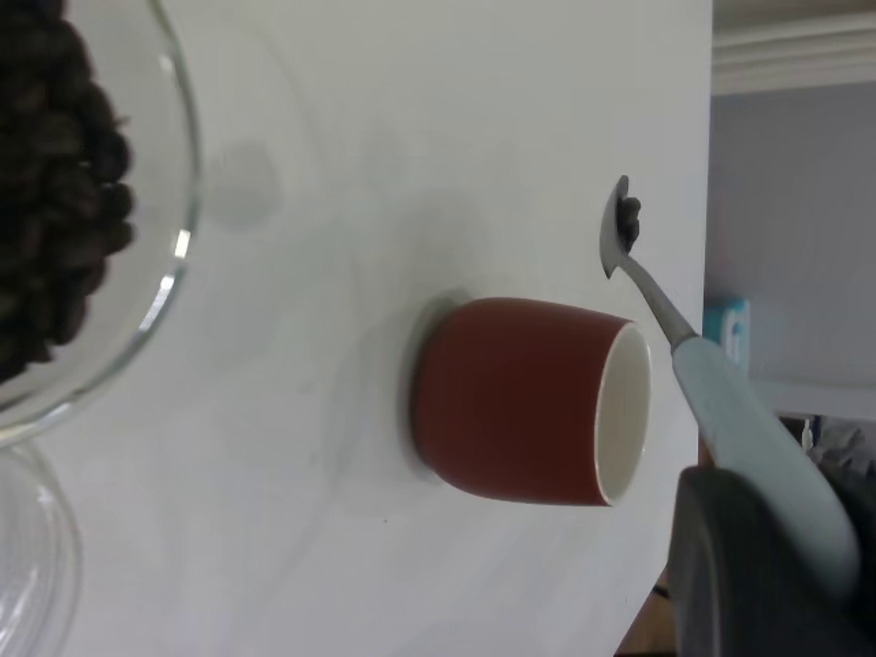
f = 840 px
Does a 50mm opening suffice to grasp the red cup across its width? Return a boolean.
Answer:
False
i need the depth for the red cup
Answer in mm. Reply in plain English.
Answer:
The depth at the red cup is 338mm.
